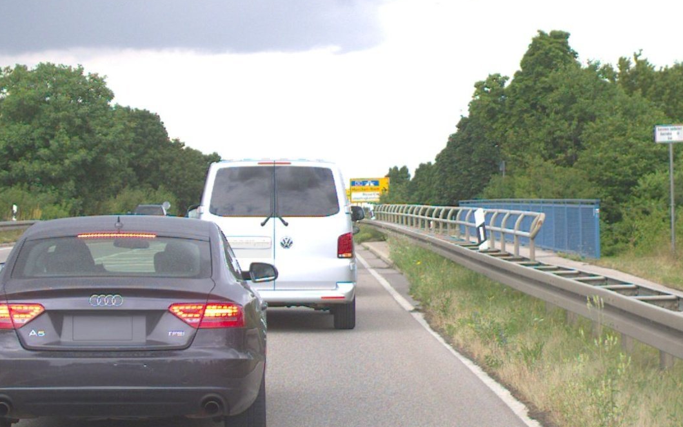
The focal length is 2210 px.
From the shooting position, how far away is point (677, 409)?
13298mm

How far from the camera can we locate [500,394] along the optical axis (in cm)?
1683

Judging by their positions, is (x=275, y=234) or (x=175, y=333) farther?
(x=275, y=234)

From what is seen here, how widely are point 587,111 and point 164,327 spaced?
67663 millimetres

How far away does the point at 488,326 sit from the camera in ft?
74.6

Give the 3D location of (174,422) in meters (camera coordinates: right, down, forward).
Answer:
(-0.97, 1.21, 12.87)

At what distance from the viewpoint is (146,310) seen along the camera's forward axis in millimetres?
12453

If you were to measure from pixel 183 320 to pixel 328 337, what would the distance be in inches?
451

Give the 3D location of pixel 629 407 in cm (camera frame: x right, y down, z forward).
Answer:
(171, 115, 1311)

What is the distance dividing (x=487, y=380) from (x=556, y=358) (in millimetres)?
936

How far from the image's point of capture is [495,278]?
2938cm

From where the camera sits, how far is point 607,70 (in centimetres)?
7939

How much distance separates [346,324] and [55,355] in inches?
483

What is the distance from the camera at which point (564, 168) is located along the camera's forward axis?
249 ft

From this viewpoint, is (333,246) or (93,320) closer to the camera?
(93,320)

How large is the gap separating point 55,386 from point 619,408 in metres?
3.65

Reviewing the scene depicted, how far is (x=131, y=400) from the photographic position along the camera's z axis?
1240cm

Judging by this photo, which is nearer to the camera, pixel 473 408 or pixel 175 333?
pixel 175 333

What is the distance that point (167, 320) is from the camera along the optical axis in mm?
12396

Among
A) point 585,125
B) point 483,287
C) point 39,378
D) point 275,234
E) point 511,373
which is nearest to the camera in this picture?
point 39,378

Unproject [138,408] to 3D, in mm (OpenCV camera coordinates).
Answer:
(-1140, 1086, 12385)

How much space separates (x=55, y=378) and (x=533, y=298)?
14617 millimetres

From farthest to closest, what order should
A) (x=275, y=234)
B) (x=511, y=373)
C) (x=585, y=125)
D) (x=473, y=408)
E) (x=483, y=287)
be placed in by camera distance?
(x=585, y=125) > (x=483, y=287) > (x=275, y=234) > (x=511, y=373) > (x=473, y=408)
